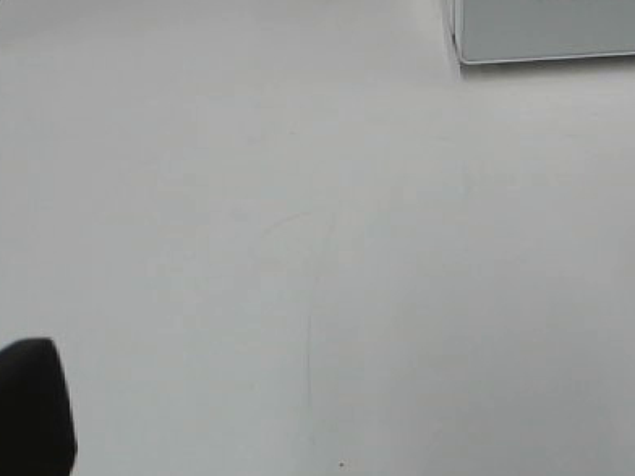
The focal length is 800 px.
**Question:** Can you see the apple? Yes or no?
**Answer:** no

